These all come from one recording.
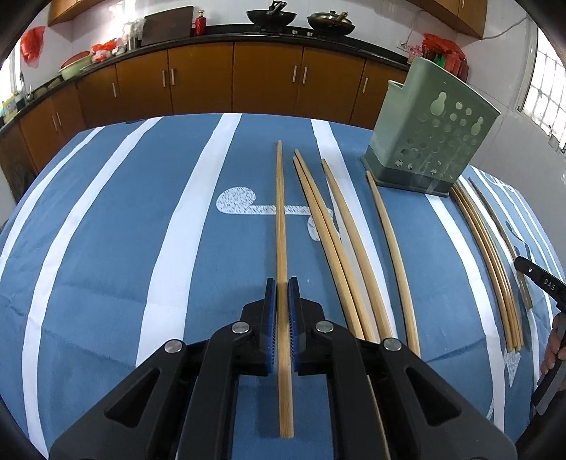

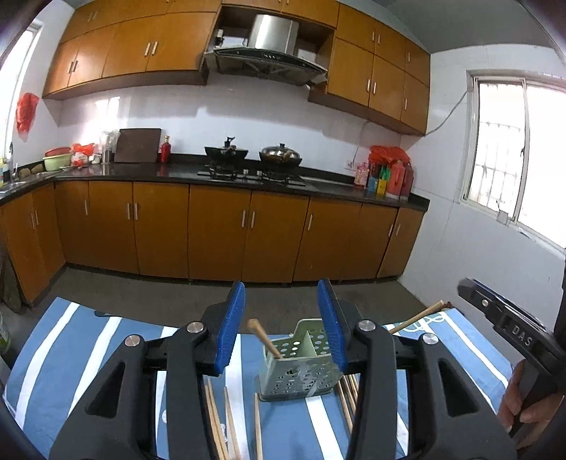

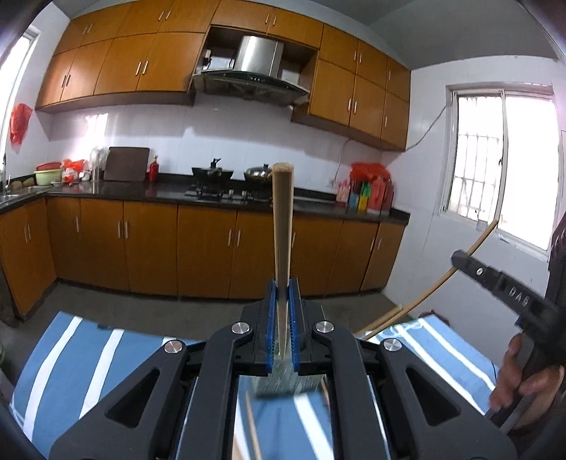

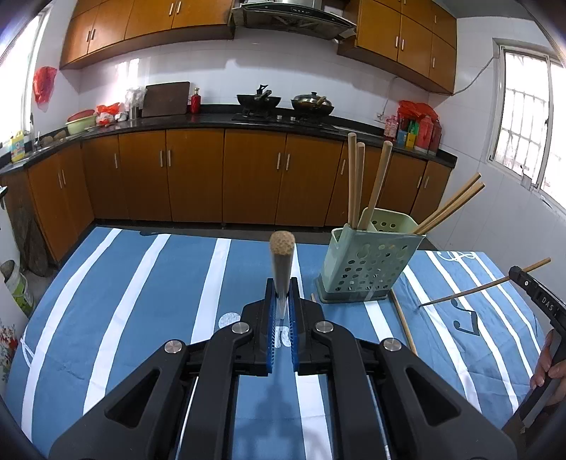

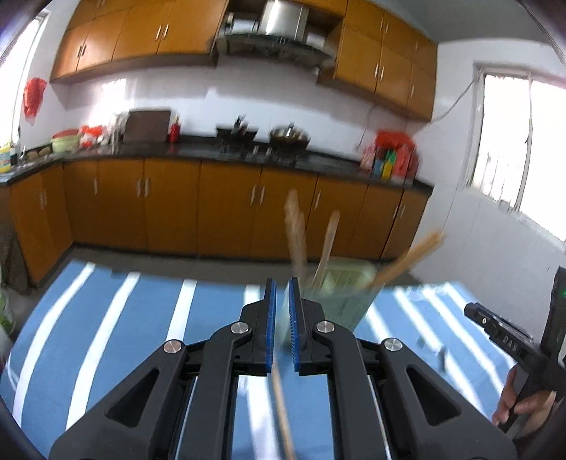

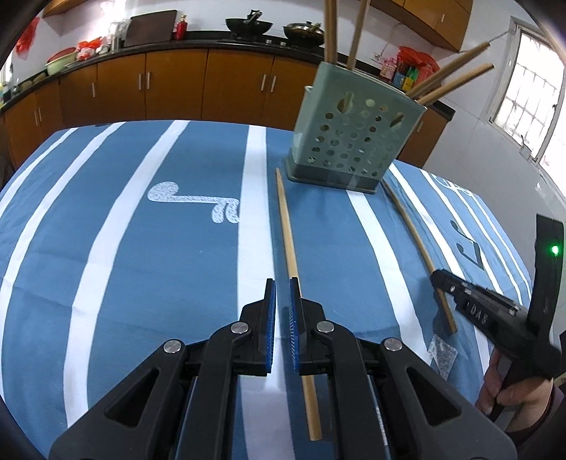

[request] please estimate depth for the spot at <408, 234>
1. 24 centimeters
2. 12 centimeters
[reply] 1
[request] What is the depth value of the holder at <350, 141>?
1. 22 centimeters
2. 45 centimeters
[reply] 1
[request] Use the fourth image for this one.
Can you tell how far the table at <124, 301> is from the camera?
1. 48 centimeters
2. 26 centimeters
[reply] 2
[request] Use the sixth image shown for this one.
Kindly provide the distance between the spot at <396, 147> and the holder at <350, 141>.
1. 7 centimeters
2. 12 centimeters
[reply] 1
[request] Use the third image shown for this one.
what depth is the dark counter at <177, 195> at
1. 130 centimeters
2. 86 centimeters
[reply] 1
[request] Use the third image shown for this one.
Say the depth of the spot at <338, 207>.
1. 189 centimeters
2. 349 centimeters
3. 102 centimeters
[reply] 1
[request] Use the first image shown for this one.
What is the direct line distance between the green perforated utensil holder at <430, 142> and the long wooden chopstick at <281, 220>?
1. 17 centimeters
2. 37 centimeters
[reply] 1
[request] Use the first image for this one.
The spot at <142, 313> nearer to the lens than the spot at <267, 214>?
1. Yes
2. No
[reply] 1
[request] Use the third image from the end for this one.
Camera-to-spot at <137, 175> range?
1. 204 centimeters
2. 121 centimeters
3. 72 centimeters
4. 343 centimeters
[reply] 2
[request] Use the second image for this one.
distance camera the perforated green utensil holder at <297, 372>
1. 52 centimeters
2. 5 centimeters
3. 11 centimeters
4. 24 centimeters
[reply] 4
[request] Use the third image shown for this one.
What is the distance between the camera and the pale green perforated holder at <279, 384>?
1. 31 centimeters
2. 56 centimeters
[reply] 1
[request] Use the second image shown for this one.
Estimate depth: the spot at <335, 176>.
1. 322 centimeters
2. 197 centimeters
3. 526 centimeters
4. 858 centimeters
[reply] 2
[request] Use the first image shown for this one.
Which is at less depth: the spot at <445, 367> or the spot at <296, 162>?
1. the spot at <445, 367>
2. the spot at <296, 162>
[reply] 1
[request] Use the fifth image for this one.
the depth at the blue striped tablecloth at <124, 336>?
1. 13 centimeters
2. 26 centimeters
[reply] 2
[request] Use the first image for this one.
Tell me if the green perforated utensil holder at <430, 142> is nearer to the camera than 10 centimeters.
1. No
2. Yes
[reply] 1
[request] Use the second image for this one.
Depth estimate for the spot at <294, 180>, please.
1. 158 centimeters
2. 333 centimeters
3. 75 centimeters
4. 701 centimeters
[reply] 1
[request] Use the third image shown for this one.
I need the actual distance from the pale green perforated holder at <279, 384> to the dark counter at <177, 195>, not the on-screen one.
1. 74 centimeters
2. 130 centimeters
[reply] 2
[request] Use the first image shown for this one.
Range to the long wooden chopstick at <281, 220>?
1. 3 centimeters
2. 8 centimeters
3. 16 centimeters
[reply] 3
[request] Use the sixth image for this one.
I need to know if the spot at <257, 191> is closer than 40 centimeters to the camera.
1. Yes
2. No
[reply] 1
